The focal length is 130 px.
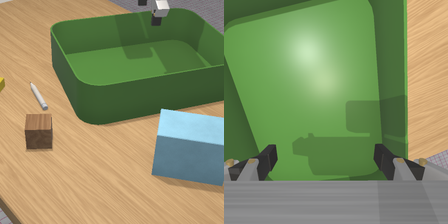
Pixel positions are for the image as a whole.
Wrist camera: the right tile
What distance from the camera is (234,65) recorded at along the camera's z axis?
186mm

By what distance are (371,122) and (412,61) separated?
4.37 inches

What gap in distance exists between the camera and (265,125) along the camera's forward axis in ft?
0.712

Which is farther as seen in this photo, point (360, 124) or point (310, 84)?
point (360, 124)

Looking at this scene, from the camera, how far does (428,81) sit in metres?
0.216

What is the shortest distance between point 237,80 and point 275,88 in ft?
0.209

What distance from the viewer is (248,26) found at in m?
0.174

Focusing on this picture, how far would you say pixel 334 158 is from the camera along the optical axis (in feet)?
0.797

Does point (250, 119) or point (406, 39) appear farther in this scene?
point (250, 119)

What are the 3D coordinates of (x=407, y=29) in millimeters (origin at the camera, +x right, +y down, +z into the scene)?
(101, -118, 193)

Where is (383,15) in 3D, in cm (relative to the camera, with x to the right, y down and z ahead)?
(5.5, -11.3, 15.6)

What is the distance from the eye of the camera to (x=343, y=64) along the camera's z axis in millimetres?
197

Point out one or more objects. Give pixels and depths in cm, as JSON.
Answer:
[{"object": "bin", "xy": [297, 79], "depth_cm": 19.9}]

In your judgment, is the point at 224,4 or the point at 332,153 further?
the point at 332,153

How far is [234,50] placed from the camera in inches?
7.10

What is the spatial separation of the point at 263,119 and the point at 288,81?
83mm

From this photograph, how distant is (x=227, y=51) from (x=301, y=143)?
0.628 ft

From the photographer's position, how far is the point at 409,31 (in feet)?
0.637
